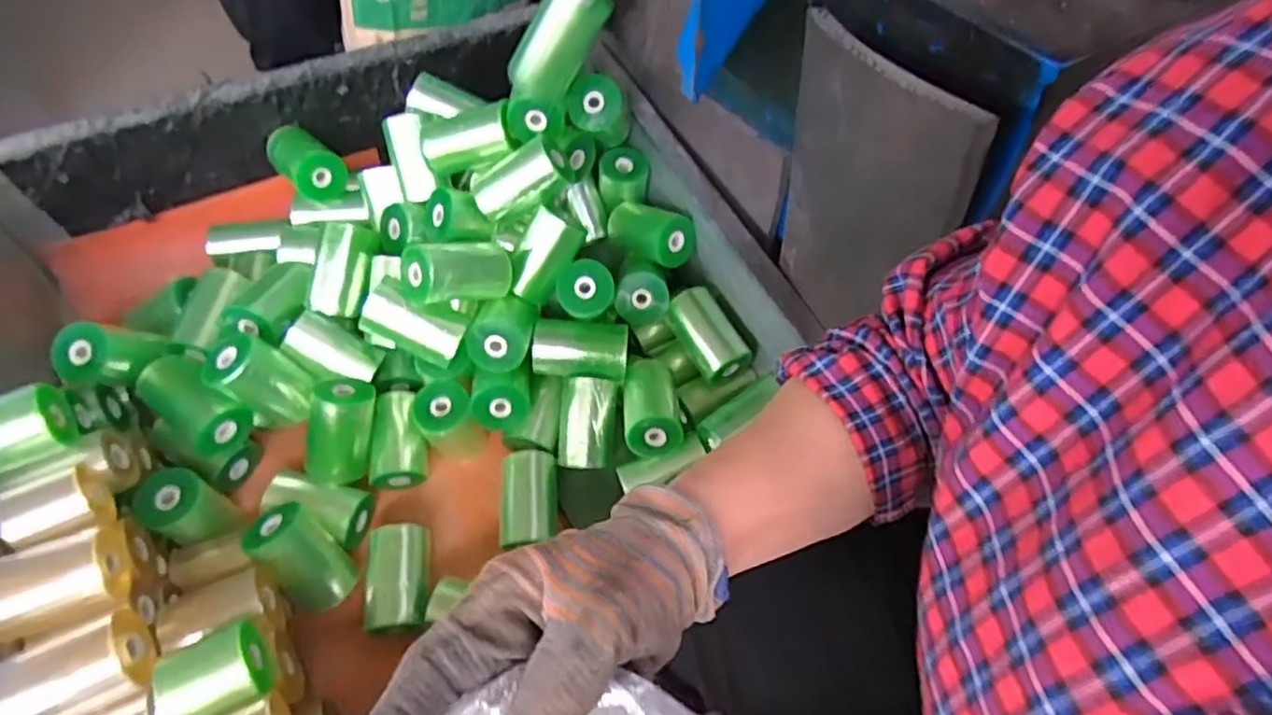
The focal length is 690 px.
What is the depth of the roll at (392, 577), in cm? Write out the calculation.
Edges: (398, 523), (395, 630)
True span ~ 11.6 cm
Span in pixels = sqrt((398 - 395)**2 + (630 - 523)**2) = 107 px
Distance from the camera = focal length * true span / span in pixels = 690 * 11.6 / 107 = 74.8 cm
